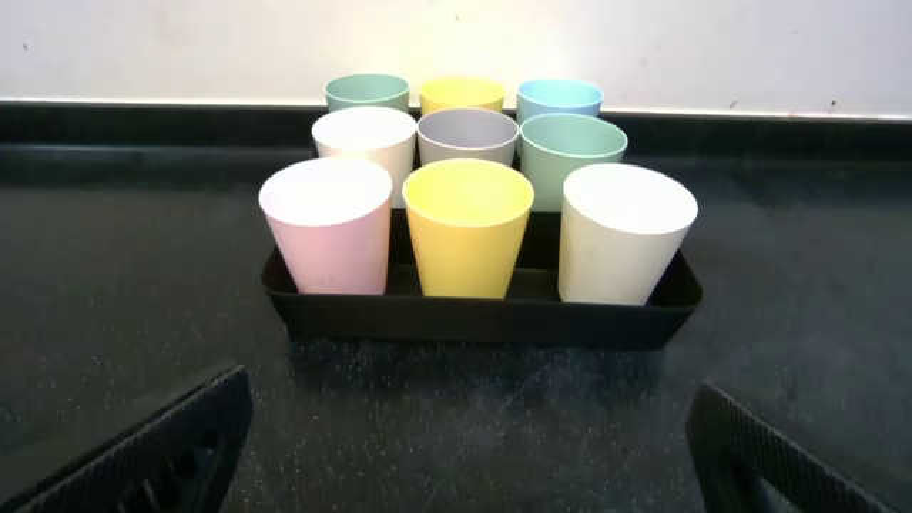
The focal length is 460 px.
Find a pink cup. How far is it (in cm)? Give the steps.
Position in the image: (324, 197)
Opposite edges: (323, 293), (326, 159)
Apparent span = sqrt((326 - 323)^2 + (293 - 159)^2) = 134 px
True span: about 8.2 cm
Distance from the camera = focal length * true span / apparent span = 460 * 8.2 / 134 = 28.1 cm
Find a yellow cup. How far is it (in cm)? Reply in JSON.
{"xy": [466, 194], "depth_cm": 30.2}
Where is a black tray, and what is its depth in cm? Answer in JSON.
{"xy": [530, 319], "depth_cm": 26.8}
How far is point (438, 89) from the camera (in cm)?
38.9
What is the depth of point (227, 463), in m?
0.088
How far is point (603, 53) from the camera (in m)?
0.439
